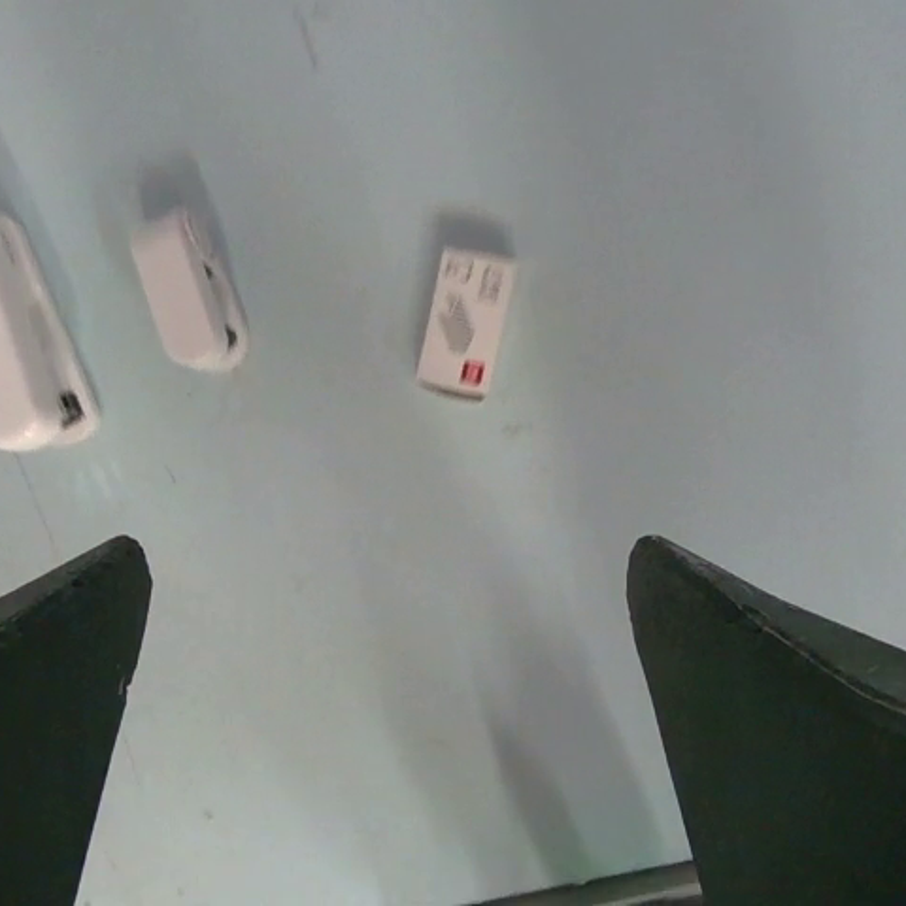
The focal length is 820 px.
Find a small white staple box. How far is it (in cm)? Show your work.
Pixel: (472, 291)
Edge pixels: (451, 392), (480, 254)
Apparent size = sqrt((480 - 451)^2 + (392 - 254)^2) = 141 px
Real size ≈ 5.7 cm
Distance = focal length * real size / apparent size = 820 * 5.7 / 141 = 33.1 cm
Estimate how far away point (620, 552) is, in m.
0.35
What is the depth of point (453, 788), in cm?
37.3
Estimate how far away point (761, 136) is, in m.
0.32
